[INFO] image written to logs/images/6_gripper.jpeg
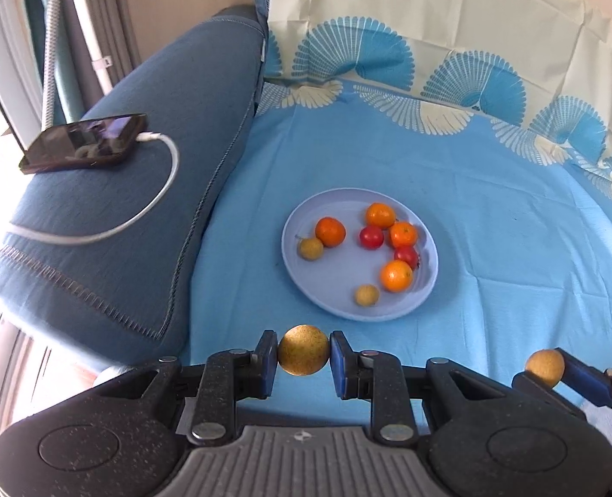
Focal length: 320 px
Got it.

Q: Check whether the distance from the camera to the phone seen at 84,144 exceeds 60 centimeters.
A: no
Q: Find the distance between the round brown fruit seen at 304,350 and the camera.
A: 12.7 centimeters
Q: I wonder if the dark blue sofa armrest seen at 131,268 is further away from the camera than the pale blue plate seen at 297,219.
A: no
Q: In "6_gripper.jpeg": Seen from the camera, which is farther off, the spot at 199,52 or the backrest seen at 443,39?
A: the backrest seen at 443,39
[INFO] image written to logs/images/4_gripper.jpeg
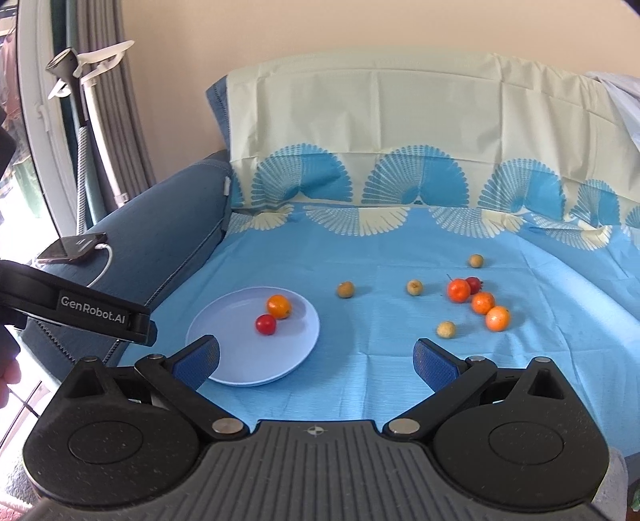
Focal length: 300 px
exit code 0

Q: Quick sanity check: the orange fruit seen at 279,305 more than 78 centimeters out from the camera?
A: no
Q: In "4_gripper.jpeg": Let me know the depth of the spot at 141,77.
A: 79.3 centimeters
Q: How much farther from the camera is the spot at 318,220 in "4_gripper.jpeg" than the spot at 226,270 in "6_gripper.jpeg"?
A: 34.2 centimeters
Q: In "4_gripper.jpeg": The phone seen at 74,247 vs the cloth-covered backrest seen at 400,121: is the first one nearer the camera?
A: yes
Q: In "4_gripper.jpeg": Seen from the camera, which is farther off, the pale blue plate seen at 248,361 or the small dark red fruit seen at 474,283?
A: the small dark red fruit
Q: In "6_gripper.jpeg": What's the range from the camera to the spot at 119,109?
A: 30.5 centimeters
